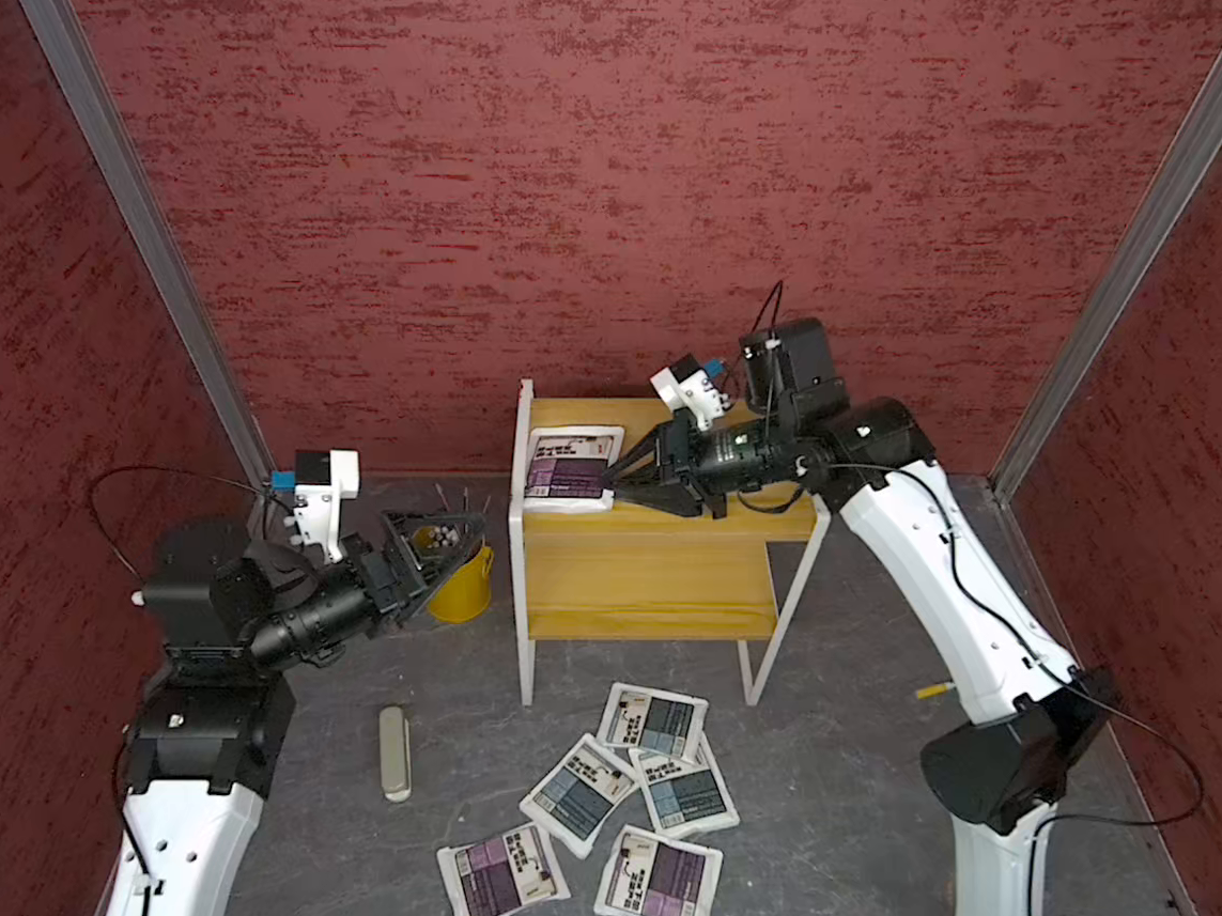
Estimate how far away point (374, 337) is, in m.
1.069
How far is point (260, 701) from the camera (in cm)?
49.2
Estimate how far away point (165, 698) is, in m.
0.485
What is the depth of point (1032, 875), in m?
0.592
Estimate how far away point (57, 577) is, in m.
0.799
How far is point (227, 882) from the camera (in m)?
0.460
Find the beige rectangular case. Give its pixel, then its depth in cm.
(397, 739), 91.2 cm
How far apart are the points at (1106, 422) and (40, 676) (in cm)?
129.6
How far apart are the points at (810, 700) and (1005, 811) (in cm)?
44.6
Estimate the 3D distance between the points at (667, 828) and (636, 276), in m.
0.678
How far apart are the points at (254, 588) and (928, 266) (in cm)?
89.3
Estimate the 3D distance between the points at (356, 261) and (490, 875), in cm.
75.8
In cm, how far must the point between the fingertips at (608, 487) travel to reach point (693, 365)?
13.9
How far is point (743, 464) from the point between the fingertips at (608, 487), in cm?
14.0
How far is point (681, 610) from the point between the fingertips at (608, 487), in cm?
21.1
